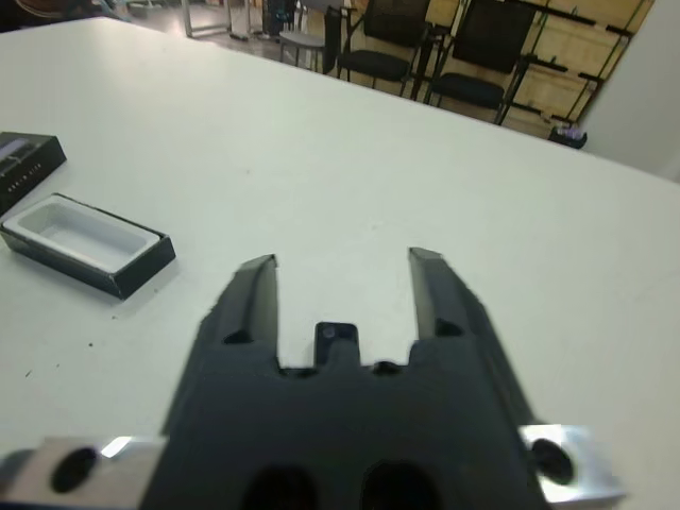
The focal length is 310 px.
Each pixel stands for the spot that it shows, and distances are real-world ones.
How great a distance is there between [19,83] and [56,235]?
396mm

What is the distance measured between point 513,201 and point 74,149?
0.488 meters

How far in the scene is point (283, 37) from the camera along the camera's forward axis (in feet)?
6.987

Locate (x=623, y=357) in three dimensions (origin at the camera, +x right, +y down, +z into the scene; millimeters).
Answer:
(205, 64, 235)

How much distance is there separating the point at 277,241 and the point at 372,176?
16.0 cm

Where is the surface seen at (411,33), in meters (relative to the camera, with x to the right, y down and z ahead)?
(0.410, -1.624, 2.129)

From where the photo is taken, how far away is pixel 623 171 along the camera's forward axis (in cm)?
49.9

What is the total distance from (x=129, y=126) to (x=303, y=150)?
205mm

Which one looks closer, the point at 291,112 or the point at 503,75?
the point at 291,112

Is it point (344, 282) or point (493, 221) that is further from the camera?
point (493, 221)

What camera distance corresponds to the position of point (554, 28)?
78.57 inches

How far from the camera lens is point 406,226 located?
0.312 metres

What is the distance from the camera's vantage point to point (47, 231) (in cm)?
23.1

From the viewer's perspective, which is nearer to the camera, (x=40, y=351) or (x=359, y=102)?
(x=40, y=351)

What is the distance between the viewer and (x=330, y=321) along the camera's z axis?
0.220m

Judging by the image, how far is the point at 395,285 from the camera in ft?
0.834

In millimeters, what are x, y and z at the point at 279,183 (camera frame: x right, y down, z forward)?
(-75, -94, 333)

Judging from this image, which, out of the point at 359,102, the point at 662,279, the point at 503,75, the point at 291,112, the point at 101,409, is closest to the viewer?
the point at 101,409

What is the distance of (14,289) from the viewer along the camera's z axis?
200mm

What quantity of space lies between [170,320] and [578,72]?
9.314ft

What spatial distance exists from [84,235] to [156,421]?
0.538ft

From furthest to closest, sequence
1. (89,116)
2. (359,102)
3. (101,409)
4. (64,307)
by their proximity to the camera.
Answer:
(359,102)
(89,116)
(64,307)
(101,409)

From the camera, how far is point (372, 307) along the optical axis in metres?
0.234
